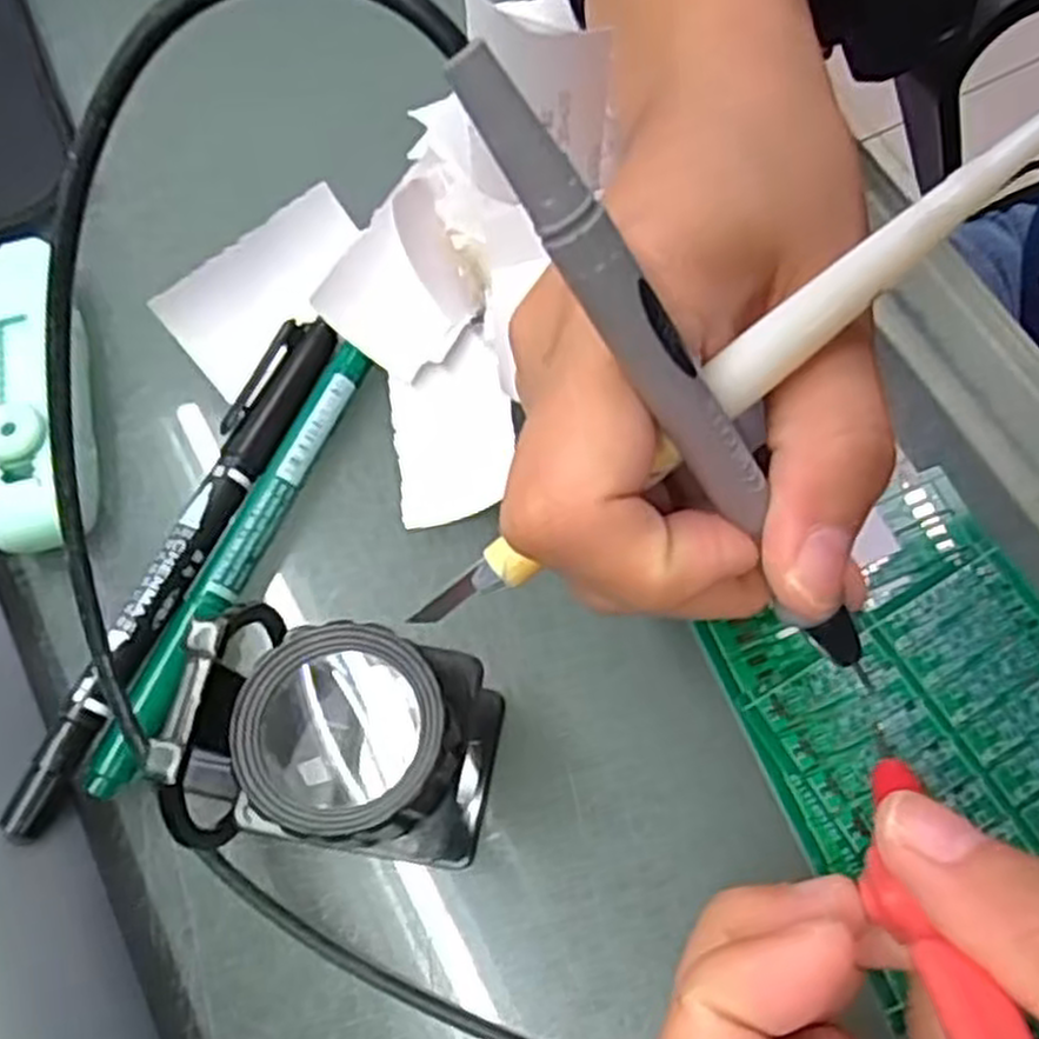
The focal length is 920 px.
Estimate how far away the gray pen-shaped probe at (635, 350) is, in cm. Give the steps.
Edges: (465, 50), (842, 667)
True size across the view: about 11.5 cm
Size in pixels = sqrt((842 - 465)^2 + (667 - 50)^2) = 723 px
Depth = focal length * true size / size in pixels = 920 * 11.5 / 723 = 14.6 cm
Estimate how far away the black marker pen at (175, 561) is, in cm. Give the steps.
Edges: (320, 319), (4, 837)
True size across the view: about 14.2 cm
Size in pixels = sqrt((320 - 4)^2 + (837 - 319)^2) = 607 px
Depth = focal length * true size / size in pixels = 920 * 14.2 / 607 = 21.5 cm
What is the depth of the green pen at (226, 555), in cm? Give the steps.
Edges: (359, 351), (94, 798)
True size across the view: about 12.5 cm
Size in pixels = sqrt((359 - 94)^2 + (798 - 351)^2) = 520 px
Depth = focal length * true size / size in pixels = 920 * 12.5 / 520 = 22.1 cm
